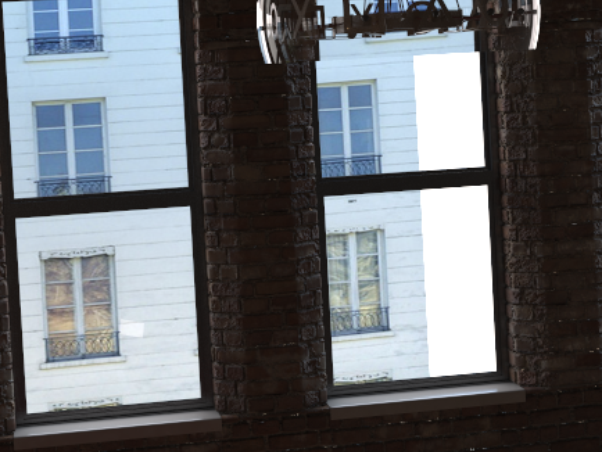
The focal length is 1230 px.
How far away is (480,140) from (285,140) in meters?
1.03

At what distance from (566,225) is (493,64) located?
0.85 metres

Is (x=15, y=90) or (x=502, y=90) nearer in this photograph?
(x=15, y=90)

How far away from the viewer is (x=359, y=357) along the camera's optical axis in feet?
19.9

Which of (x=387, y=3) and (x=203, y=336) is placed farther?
(x=203, y=336)

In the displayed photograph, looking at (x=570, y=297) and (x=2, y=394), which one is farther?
(x=570, y=297)

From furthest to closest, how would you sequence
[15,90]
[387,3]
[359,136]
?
1. [359,136]
2. [15,90]
3. [387,3]

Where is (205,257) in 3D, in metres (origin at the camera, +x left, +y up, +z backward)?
(0.45, -0.15, -5.83)

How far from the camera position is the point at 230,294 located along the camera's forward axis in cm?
576

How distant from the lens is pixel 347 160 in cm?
597

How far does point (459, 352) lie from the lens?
618cm

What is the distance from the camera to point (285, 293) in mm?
5780

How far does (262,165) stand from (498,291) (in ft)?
4.50

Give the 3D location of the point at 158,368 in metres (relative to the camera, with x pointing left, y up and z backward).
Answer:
(0.68, -0.67, -5.87)

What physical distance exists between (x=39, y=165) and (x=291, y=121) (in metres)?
1.20

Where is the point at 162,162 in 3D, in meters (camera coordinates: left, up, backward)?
(0.65, 0.30, -5.78)

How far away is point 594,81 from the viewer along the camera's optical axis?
601 cm

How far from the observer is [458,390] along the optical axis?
611 centimetres

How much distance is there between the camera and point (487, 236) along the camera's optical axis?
614 cm

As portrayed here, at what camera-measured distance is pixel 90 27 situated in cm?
563

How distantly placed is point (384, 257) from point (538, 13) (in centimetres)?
272

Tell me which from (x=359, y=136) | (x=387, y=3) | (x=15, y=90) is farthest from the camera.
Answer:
(x=359, y=136)

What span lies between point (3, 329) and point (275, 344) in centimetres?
126
